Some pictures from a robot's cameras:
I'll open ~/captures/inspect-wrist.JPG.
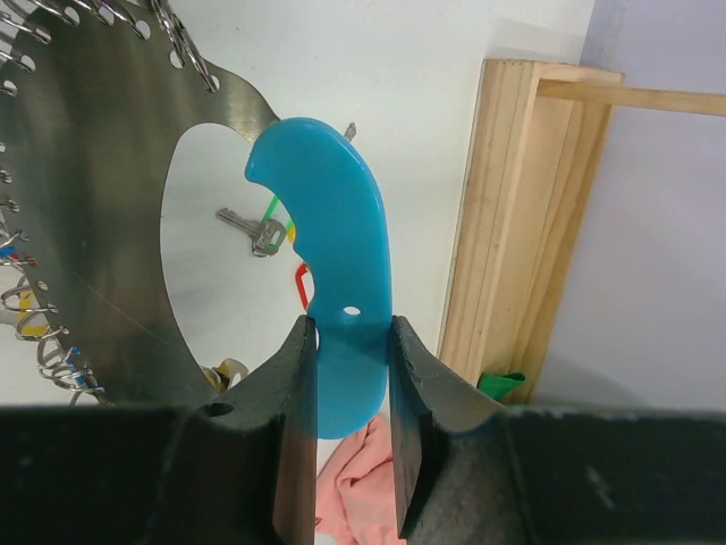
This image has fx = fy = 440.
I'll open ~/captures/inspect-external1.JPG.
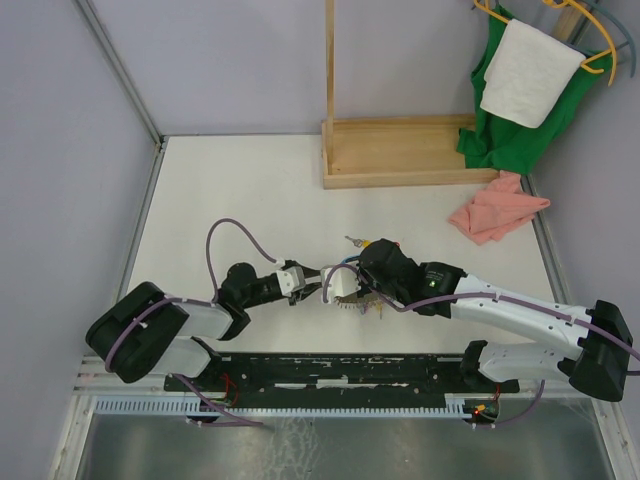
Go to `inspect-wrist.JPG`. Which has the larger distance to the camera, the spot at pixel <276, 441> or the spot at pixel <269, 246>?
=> the spot at pixel <269, 246>
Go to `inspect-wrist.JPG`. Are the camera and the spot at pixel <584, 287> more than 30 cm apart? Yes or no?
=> yes
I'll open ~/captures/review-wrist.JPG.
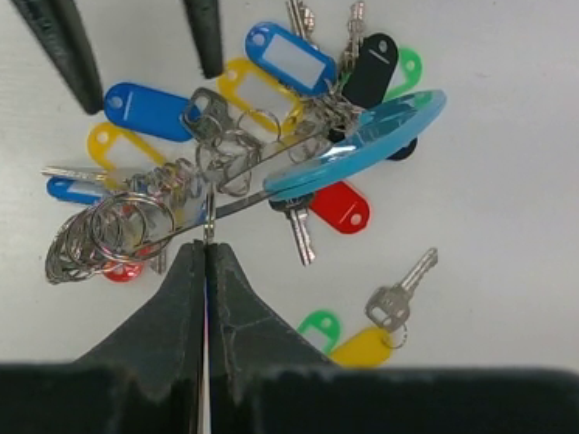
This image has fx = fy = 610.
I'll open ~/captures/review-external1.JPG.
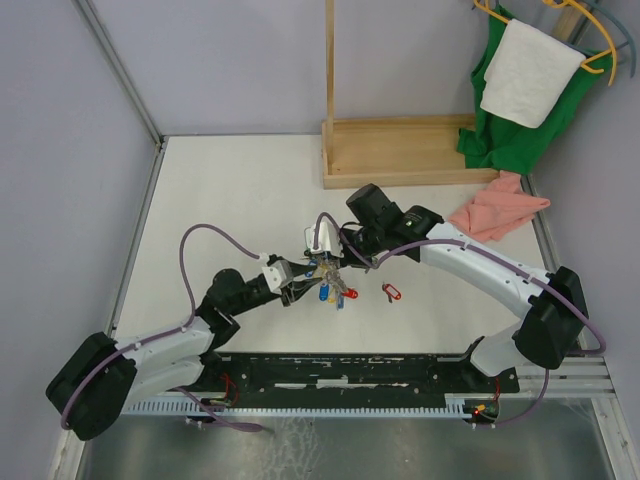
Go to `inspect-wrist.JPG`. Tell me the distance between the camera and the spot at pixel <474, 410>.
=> 7.3 cm
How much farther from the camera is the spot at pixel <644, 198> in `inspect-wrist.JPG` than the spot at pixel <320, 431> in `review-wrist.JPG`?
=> 52.3 cm
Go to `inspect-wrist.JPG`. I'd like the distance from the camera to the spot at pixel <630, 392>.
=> 62.4 cm
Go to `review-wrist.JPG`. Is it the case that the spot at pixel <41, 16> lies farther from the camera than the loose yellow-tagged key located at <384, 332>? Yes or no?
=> no
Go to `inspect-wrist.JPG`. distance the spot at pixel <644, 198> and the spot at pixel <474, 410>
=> 60.3 cm
